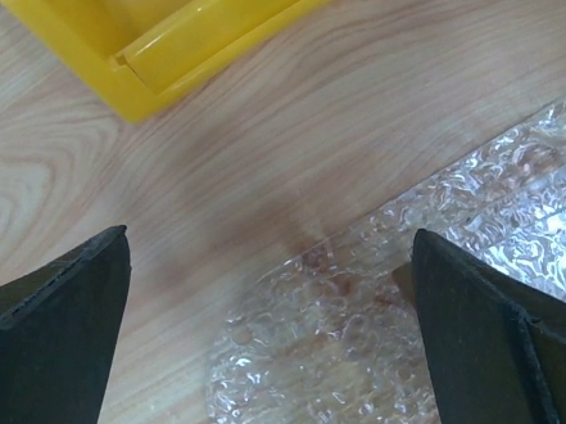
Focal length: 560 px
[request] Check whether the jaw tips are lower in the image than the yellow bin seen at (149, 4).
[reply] yes
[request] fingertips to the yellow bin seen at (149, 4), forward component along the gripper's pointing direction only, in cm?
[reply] 11.9
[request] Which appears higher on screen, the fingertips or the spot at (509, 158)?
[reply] the spot at (509, 158)
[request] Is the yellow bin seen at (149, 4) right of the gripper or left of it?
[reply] left
